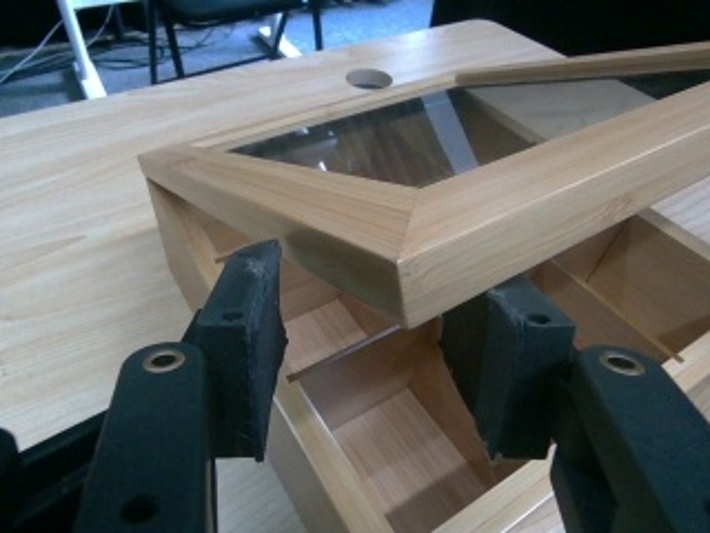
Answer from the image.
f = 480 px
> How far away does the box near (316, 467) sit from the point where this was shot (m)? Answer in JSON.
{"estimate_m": 0.157}
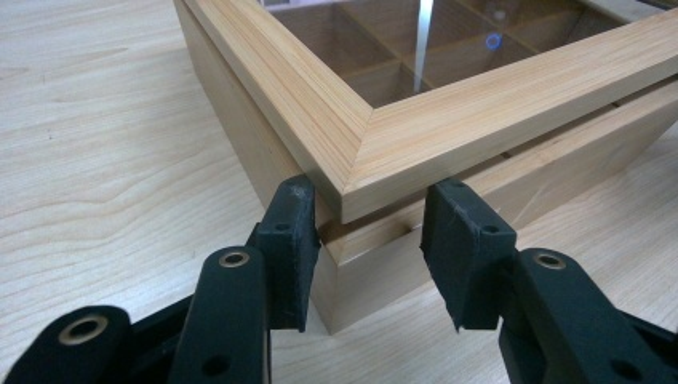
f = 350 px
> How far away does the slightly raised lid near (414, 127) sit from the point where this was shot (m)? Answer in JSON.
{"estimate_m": 0.094}
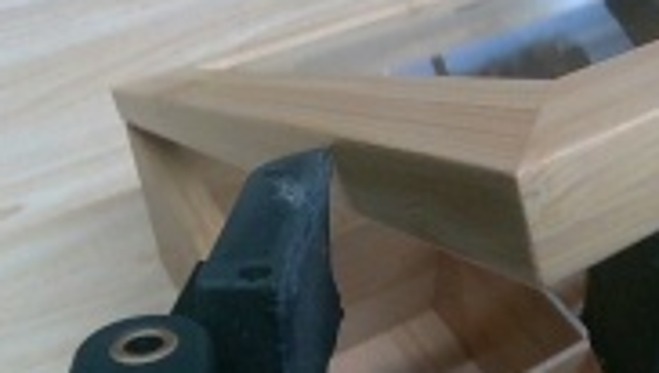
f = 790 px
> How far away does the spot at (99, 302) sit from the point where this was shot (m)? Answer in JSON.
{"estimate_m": 0.313}
